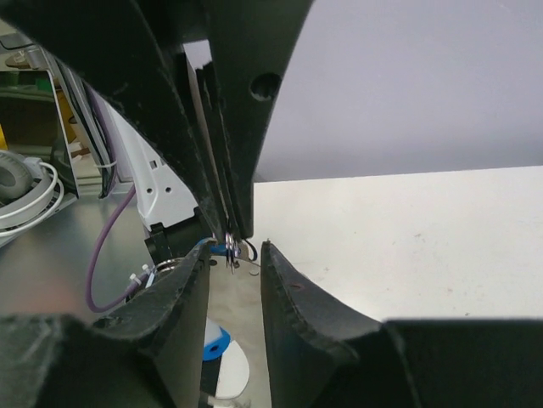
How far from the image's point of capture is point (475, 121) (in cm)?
66.7

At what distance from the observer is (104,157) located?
0.700 metres

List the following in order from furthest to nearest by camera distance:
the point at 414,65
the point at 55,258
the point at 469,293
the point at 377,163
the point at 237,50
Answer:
the point at 377,163 > the point at 414,65 > the point at 55,258 > the point at 469,293 > the point at 237,50

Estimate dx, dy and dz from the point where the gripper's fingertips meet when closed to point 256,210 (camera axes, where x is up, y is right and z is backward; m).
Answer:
(0.008, -0.011, -0.468)

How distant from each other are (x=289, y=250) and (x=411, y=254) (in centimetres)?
16.2

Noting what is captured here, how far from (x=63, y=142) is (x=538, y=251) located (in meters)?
0.775

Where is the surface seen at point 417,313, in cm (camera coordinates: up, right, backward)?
(-12.4, 16.4, -43.1)

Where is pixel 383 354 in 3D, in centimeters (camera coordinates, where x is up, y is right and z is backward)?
(-1.3, 1.0, -3.2)

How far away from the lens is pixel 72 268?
542mm

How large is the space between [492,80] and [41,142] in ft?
2.686

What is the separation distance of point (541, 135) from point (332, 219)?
41.2 cm

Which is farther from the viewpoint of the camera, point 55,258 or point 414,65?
point 414,65

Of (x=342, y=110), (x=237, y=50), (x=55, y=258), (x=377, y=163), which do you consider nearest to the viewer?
(x=237, y=50)

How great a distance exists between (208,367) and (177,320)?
36.1 centimetres

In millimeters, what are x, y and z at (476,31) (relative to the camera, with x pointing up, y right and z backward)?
(259, 306, -577)

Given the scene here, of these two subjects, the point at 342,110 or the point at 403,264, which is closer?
the point at 403,264

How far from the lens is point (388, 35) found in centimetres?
58.5

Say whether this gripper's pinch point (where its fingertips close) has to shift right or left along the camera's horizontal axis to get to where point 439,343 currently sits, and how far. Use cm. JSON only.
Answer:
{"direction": "right", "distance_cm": 3.0}

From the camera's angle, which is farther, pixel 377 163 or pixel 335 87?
pixel 377 163

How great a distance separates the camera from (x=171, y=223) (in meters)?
0.395

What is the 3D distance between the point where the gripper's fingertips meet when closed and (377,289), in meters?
0.357

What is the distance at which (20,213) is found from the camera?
59.0 centimetres

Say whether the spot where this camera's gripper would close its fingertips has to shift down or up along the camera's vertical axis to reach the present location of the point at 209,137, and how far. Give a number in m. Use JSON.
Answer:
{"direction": "up", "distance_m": 0.038}

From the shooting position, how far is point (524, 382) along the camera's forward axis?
0.031 m

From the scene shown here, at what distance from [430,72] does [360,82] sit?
110mm

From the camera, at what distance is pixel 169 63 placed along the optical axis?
78mm

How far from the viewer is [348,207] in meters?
0.598
